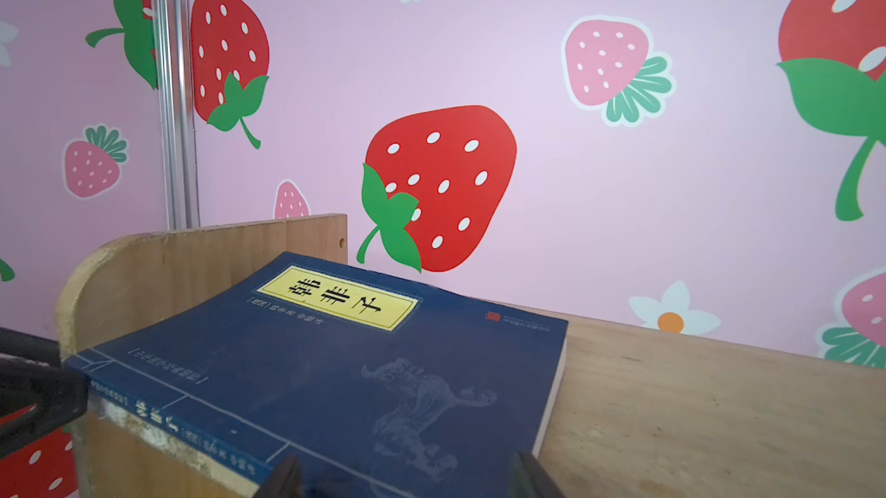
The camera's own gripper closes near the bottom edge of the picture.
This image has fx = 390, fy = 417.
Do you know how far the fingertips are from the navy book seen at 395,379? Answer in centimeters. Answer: 6.1 centimeters.
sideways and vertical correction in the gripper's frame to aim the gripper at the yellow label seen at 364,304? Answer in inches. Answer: Left 0.8 inches; down 1.2 inches.
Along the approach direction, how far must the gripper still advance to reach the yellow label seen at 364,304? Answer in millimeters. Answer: 119 millimeters.
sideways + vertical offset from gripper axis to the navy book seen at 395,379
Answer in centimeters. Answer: Left 0.3 centimeters; down 2.3 centimeters.
